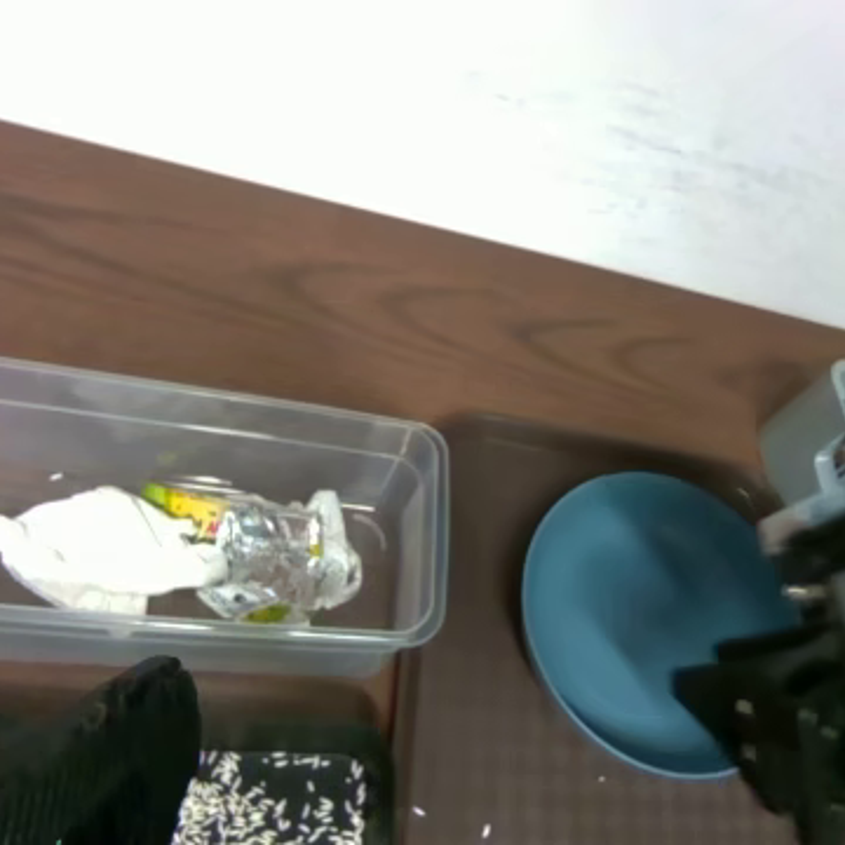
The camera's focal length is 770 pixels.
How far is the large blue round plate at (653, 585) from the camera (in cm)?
53.9
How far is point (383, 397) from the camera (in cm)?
56.8
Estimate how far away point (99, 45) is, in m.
0.545
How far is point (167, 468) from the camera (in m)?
0.459
